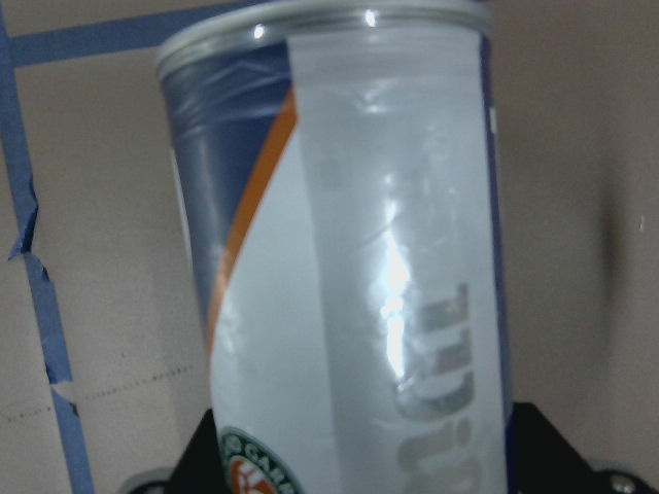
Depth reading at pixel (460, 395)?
about 10.8cm
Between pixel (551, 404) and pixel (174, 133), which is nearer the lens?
pixel (174, 133)
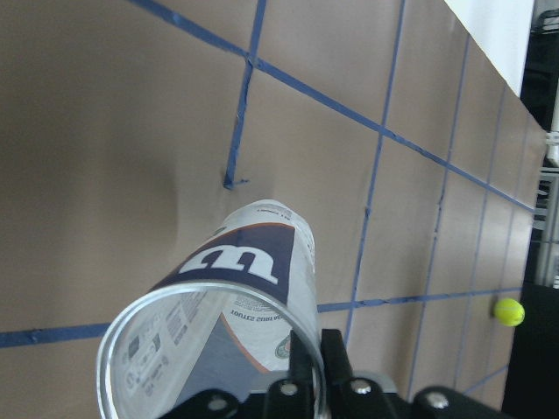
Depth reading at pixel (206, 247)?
about 17.4cm
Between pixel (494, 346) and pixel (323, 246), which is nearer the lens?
pixel (323, 246)
